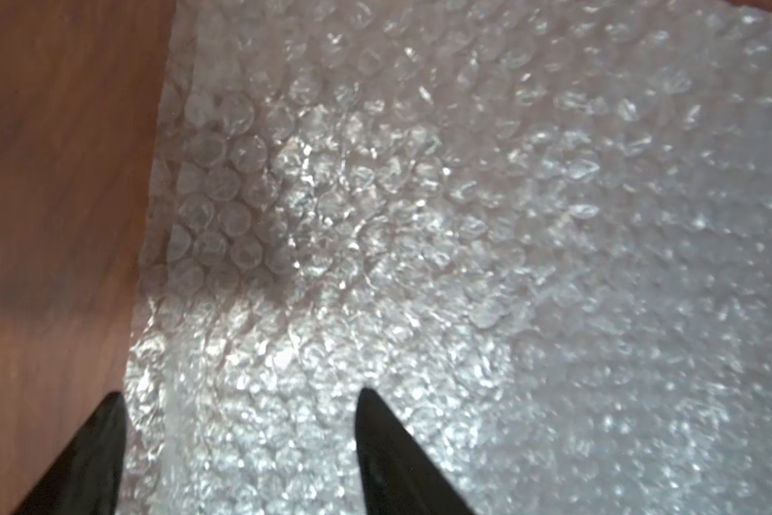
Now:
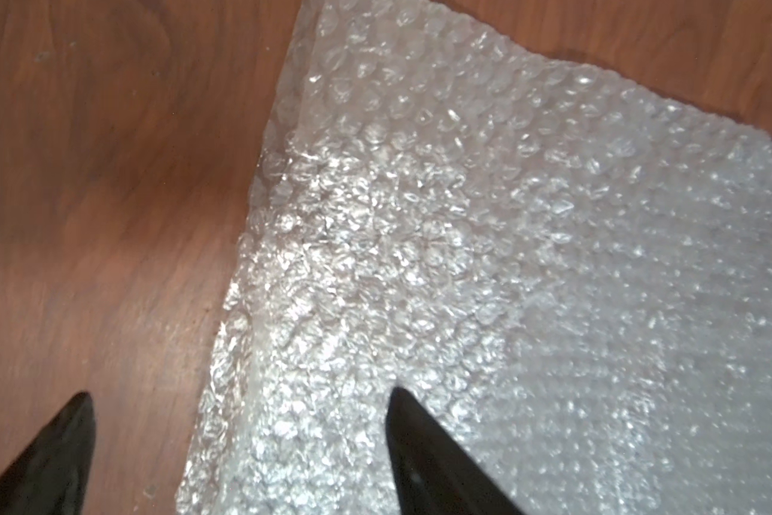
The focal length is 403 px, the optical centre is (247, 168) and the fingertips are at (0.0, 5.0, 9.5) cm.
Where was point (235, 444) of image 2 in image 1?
[168, 481]
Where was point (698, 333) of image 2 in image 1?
out of view
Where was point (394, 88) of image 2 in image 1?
[325, 25]
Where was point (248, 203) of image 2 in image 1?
[154, 191]
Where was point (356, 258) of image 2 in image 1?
[300, 255]
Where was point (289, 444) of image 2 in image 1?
[236, 478]
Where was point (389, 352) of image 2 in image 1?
[355, 367]
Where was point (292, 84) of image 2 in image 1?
[188, 32]
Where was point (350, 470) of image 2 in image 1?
[317, 505]
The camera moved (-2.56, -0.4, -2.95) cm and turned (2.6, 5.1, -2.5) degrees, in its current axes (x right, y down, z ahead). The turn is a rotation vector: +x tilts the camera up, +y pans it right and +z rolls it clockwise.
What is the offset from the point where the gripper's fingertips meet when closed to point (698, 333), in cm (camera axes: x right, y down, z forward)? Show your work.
In image 1: out of view, so can't triangulate
Depth ≈ 19.0 cm
Right of the camera ≈ 21.4 cm
Down from the camera ≈ 7.3 cm
From the fingertips = (right, down, depth) - fingertips = (21.4, 7.3, 19.0) - (0.0, 5.0, 9.5) = (21.4, 2.3, 9.5) cm
Between the fingers? no
